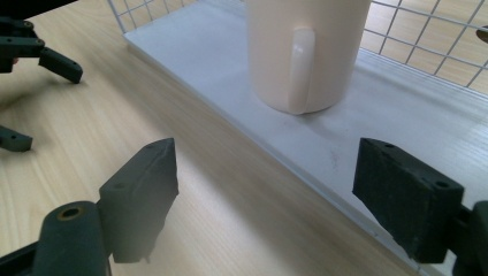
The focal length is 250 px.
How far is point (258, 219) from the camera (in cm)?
16.7
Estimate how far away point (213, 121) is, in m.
0.227
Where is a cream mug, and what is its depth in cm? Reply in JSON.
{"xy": [304, 31], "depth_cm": 14.5}
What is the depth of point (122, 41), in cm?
33.6
